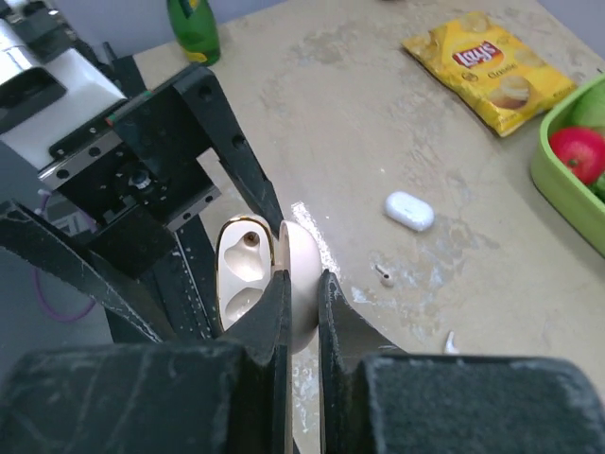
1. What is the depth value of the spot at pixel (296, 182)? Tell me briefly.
Around 531 millimeters.
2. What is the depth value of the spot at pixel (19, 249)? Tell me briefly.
Around 182 millimeters.
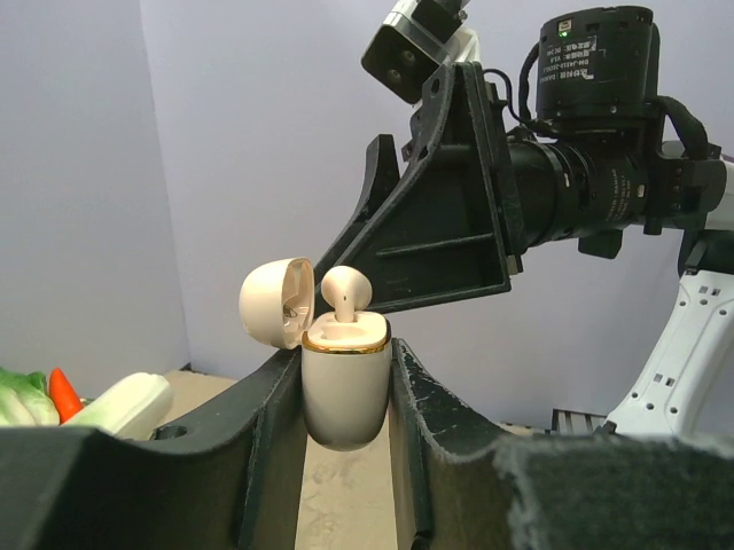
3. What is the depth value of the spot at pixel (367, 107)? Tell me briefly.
Around 696 millimeters.
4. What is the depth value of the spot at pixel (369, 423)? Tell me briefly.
Around 108 millimeters.
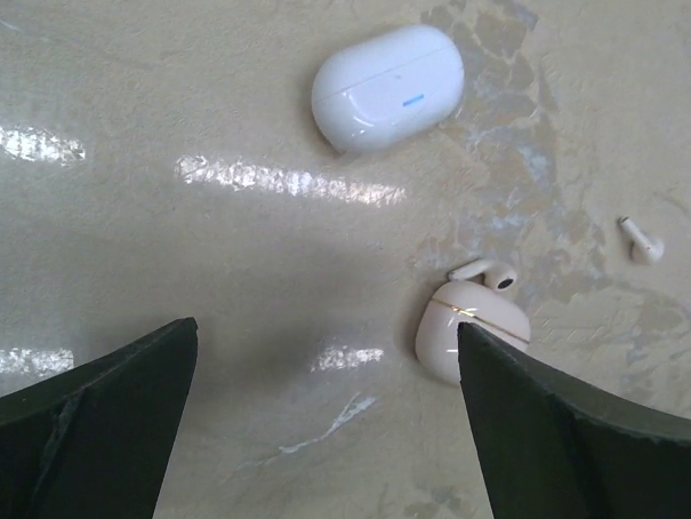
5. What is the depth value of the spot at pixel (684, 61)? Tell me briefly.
Around 261 millimeters.
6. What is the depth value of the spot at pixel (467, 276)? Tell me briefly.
Around 206 millimeters.
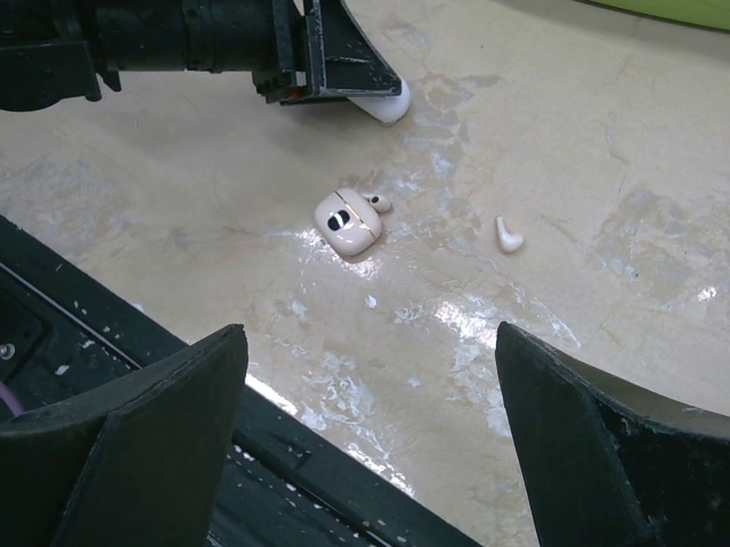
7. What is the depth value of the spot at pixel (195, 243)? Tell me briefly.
Around 392 millimeters.
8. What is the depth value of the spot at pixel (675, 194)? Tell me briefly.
Around 347 millimeters.
